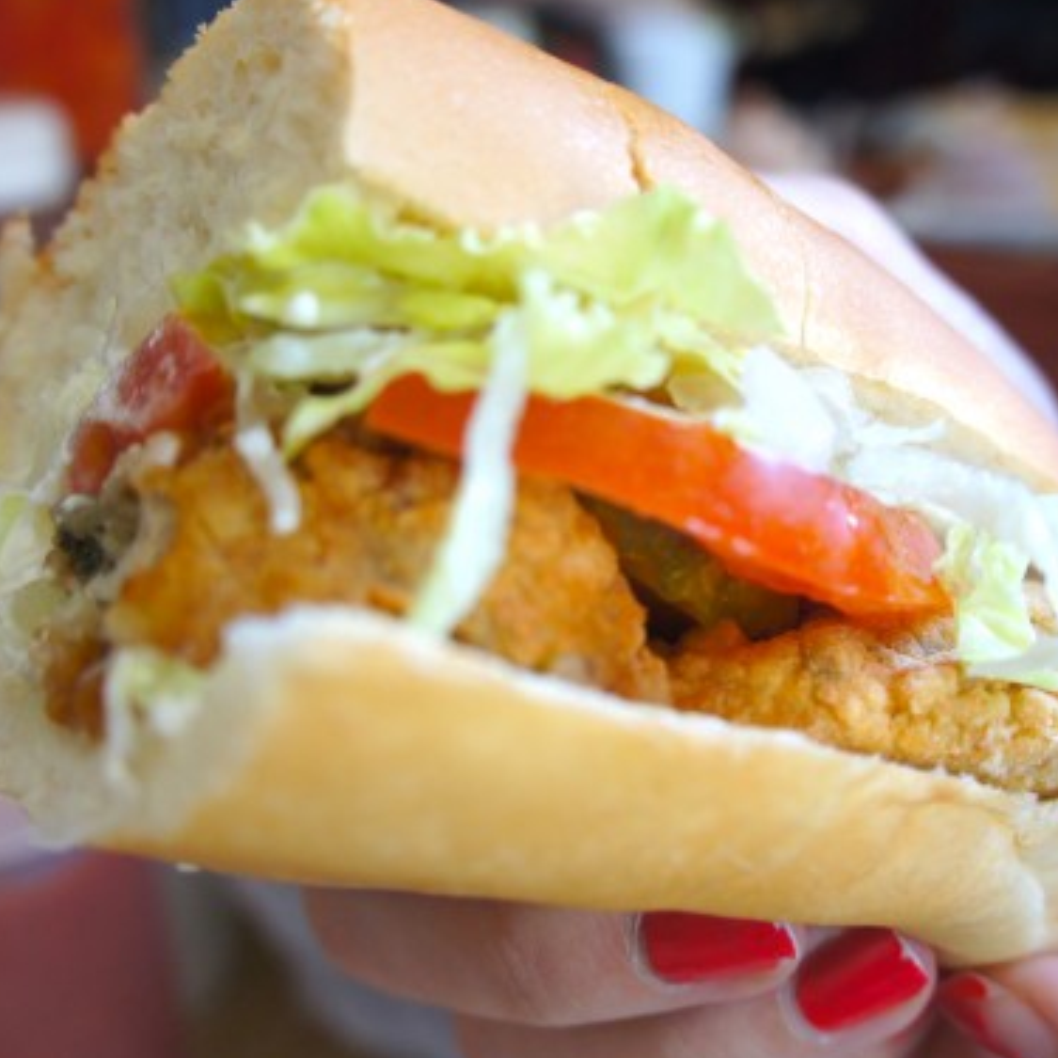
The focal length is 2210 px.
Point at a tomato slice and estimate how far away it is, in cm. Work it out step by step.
Position in the image: (706, 497)
Opposite edges: (390, 385), (949, 599)
Size in the image = sqrt((949 - 390)^2 + (599 - 385)^2) = 599 px
True size: about 6.4 cm
Depth = focal length * true size / size in the image = 2210 * 6.4 / 599 = 23.6 cm
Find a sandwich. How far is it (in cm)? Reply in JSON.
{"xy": [537, 512], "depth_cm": 22.8}
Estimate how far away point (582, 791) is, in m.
0.214
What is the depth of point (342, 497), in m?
0.222
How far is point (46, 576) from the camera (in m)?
0.247
